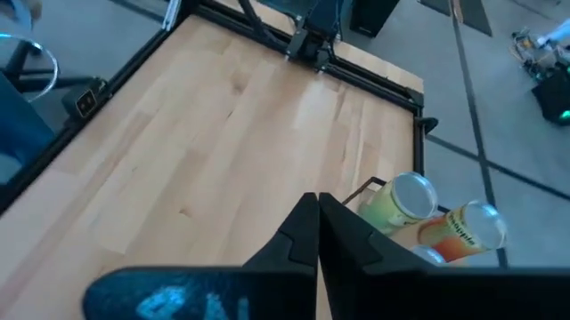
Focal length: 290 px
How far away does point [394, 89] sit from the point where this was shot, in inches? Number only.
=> 35.0
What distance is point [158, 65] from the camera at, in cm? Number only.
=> 68.4
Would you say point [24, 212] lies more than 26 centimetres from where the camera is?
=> yes
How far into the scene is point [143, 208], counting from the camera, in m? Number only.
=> 0.507
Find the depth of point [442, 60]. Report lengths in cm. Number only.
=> 283.7
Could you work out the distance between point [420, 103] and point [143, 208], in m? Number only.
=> 0.804
